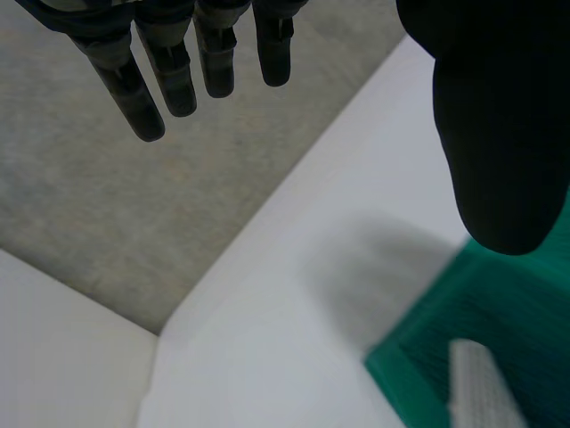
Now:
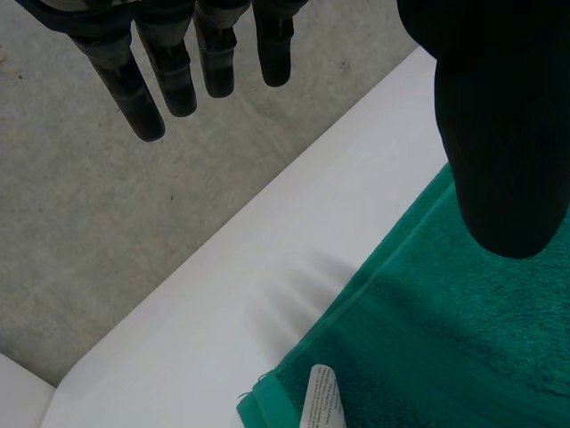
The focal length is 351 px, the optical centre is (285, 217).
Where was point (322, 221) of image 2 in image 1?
[423, 143]
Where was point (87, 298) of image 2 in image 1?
[172, 253]
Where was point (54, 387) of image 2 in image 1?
[157, 336]
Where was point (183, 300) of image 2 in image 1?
[268, 247]
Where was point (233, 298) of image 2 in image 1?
[326, 240]
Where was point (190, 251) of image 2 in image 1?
[263, 197]
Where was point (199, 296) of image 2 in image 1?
[285, 242]
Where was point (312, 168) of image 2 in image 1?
[392, 88]
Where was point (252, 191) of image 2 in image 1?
[322, 125]
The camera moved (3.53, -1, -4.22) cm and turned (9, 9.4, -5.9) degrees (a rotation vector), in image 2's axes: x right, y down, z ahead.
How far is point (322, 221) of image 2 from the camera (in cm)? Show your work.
In image 1: (423, 143)
Lens distortion: small
Without the rotation = (423, 143) rotated by (-9, -9.4, 5.9) degrees = (362, 212)
Parallax in x = 362 - 322 = 40 px
Pixels from centre = 362 - 285 = 77 px
Depth = (focal length * move right - pixels from centre * move ahead) / parallax = (351 * 3.53 - 77 * (-4.22)) / 40 = (1239.03 - (-324.94)) / 40 = 1563.97 / 40 = 39.1 cm
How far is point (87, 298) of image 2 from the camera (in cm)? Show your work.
In image 1: (172, 253)
Lens distortion: small
Without the rotation = (172, 253) rotated by (-9, -9.4, 5.9) degrees = (93, 299)
Parallax in x = 93 - 87 = 6 px, too small to triangulate
Depth by eye ≈ 58.9 cm
